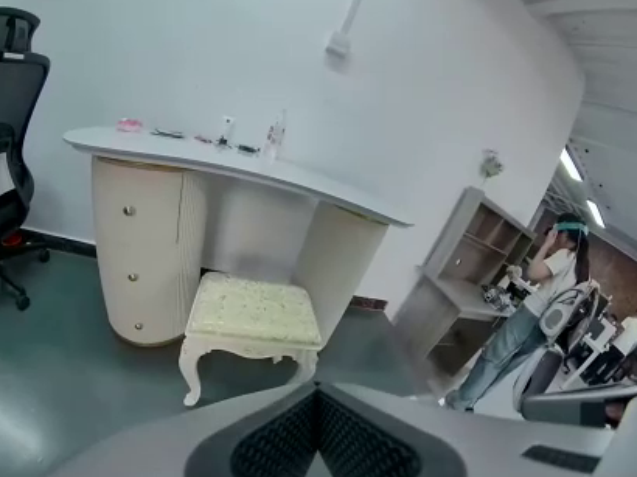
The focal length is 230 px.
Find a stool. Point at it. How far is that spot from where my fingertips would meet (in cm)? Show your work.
Where the fingertips would meet: at (327, 379), depth ≈ 11.0 cm
Stool: at (250, 319), depth ≈ 56.2 cm
Ahead = object depth − fingertip depth = 56.2 − 11.0 = 45.2 cm
Right of the fingertips ≈ -15.7 cm
Down from the fingertips ≈ 6.4 cm
Distance = √(ahead² + right² + down²) = √(45.2² + (-15.7)² + 6.4²) = 48.3 cm
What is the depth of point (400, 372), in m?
1.177
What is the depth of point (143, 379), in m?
0.666
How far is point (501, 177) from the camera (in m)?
1.214
